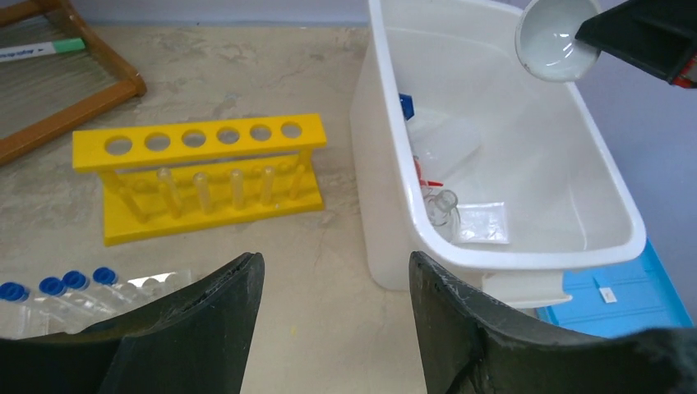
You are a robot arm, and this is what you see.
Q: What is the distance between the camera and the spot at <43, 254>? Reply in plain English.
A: The distance from the camera to the spot at <43, 254> comes out to 0.34 meters.
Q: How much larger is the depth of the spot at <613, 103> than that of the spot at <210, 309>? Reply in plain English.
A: The extra depth of the spot at <613, 103> over the spot at <210, 309> is 0.50 meters.
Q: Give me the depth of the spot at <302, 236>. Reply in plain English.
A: The spot at <302, 236> has a depth from the camera of 0.42 meters.
